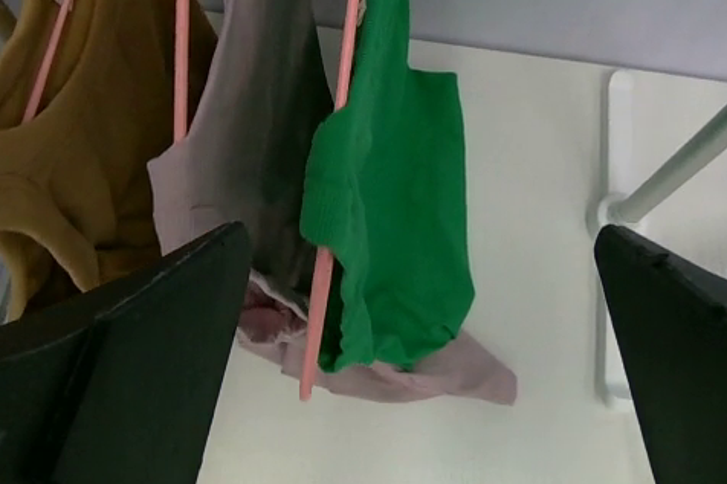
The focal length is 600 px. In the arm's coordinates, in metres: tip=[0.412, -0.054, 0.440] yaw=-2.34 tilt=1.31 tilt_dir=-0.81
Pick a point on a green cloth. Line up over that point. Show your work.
Green cloth: pixel (384, 205)
Going straight down, the gripper lands at: (363, 383)
Gap right in the image ~ 0.009 m
Gap up in the image ~ 0.152 m
Image right, in the arm's axes = (cos(yaw), sin(yaw)) = (cos(-2.34), sin(-2.34)) = (-0.696, -0.718)
Image up, in the arm's axes = (-sin(yaw), cos(yaw)) = (0.718, -0.696)
Move = gap right * image right + gap up * image up = 0.009 * (-0.696, -0.718) + 0.152 * (0.718, -0.696) = (0.103, -0.112) m
Goal = tip + move = (0.412, -0.054) + (0.103, -0.112) = (0.515, -0.166) m
Distance to move = sqrt(0.103**2 + (-0.112)**2) = 0.152 m
Already lined up (within 0.02 m)? 0.152 >= 0.02, so no
